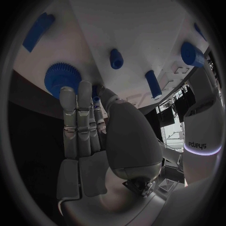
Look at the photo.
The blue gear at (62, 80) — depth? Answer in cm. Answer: ~6.5 cm
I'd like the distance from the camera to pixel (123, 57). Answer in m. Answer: ~0.063 m
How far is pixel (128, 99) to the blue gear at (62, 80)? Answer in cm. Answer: ~17.6 cm
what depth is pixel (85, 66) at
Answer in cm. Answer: ~7.6 cm
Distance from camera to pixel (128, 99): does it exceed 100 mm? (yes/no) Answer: yes
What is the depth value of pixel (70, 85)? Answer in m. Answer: ~0.078 m
